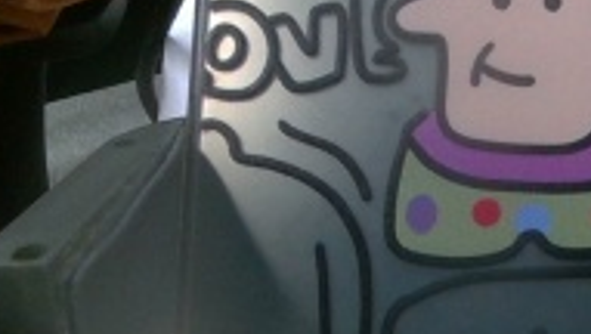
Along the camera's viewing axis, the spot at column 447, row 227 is 8 centimetres out.
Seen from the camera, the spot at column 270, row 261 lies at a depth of 8 centimetres.
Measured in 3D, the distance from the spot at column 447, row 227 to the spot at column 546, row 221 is 1 centimetre.
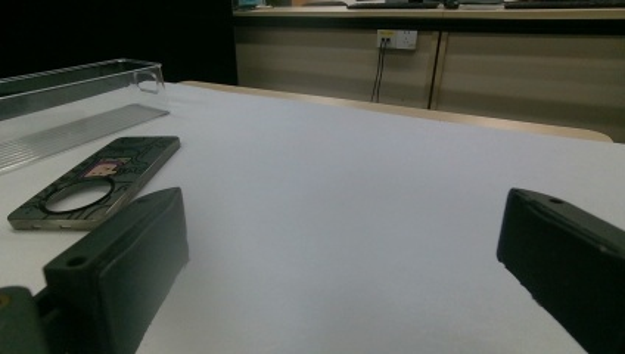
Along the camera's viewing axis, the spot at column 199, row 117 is 48 centimetres out.
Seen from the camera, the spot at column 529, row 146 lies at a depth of 36 centimetres.
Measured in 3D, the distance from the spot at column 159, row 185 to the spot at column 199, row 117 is 19 centimetres.
